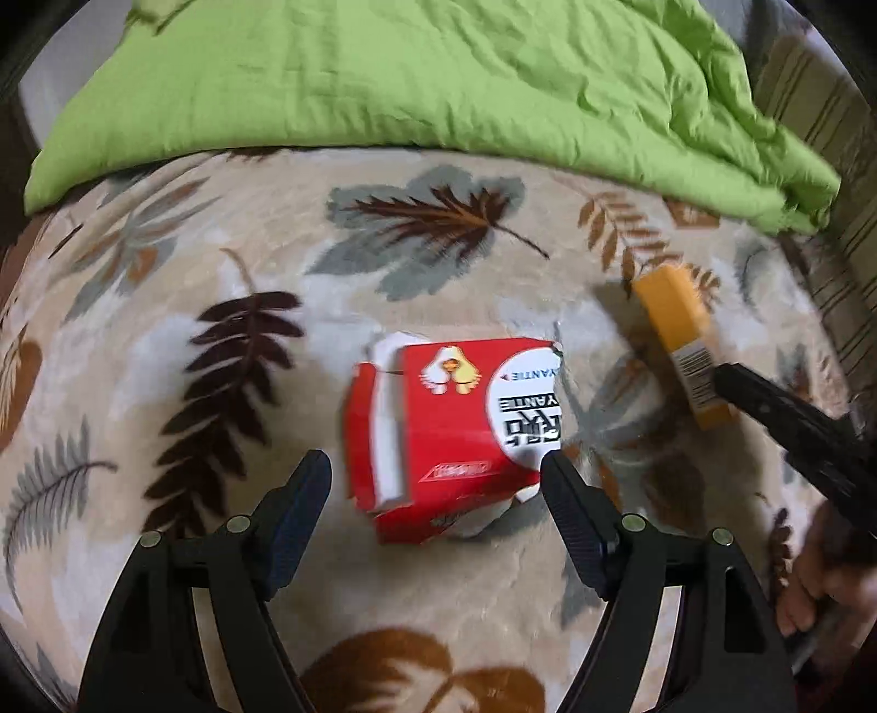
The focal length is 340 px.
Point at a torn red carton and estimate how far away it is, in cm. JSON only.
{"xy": [452, 426], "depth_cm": 12.5}
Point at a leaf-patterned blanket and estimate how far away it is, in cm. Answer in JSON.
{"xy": [193, 313], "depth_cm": 14.3}
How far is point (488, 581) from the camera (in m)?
0.123
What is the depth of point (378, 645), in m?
0.104
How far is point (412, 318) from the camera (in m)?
0.174
